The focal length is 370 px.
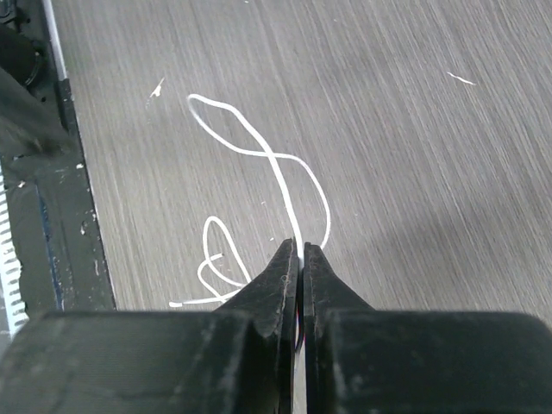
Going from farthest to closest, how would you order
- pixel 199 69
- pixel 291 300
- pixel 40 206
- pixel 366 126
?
pixel 40 206
pixel 199 69
pixel 366 126
pixel 291 300

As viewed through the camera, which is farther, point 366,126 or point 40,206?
point 40,206

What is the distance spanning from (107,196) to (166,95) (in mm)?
120

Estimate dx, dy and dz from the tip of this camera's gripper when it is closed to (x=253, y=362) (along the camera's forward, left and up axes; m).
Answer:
(-0.102, 0.013, -0.002)

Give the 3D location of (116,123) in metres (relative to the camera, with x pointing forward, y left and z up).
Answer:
(0.406, 0.166, 0.087)

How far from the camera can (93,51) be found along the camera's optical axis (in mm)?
426

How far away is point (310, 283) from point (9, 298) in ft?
1.423

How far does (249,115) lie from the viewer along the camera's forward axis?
361 millimetres

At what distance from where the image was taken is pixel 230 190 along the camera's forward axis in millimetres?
357

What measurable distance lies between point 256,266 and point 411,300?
13.8cm

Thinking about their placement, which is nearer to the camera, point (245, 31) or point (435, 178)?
point (435, 178)

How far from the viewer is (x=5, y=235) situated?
1.400 feet

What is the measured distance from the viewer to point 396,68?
32.3cm

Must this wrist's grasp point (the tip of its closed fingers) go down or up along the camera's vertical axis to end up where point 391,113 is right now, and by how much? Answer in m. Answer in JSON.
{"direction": "up", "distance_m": 0.100}

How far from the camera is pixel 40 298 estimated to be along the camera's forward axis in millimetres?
402

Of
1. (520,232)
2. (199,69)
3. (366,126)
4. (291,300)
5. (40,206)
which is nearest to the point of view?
(291,300)

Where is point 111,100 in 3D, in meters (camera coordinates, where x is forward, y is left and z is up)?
(0.411, 0.173, 0.113)

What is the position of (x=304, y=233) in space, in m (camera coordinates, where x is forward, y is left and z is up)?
(0.332, -0.026, -0.023)

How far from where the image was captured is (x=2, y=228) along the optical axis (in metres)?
0.429

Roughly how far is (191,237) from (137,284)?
0.072 meters

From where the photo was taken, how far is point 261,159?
352 mm

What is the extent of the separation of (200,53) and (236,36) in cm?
4.1

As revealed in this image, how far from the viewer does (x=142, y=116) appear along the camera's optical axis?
397mm

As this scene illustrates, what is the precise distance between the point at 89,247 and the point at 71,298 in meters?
0.055

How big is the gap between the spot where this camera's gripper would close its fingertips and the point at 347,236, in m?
0.178

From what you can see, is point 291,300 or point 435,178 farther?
point 435,178

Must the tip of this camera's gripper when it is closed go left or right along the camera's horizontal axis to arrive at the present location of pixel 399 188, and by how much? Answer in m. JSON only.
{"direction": "right", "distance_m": 0.096}
